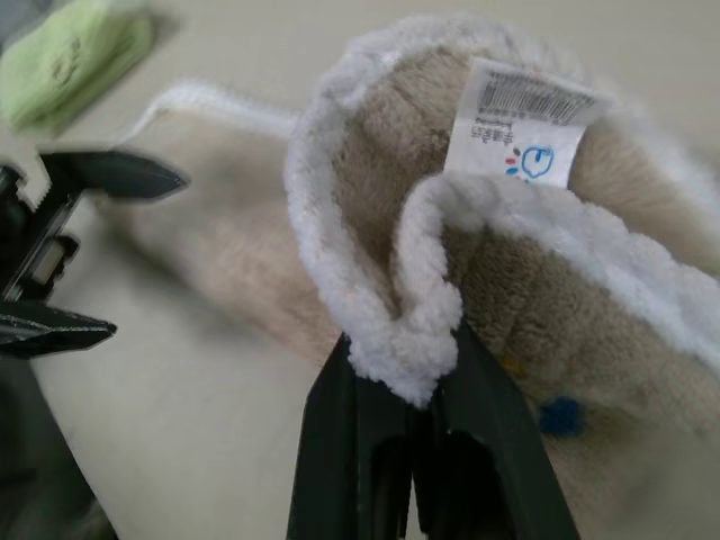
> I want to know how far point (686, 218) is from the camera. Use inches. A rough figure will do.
4 in
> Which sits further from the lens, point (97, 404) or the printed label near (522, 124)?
point (97, 404)
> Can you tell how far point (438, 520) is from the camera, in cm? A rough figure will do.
6 cm
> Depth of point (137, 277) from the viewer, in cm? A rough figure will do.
25 cm
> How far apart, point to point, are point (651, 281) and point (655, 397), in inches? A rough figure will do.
1 in
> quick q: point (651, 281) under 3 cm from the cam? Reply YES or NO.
NO
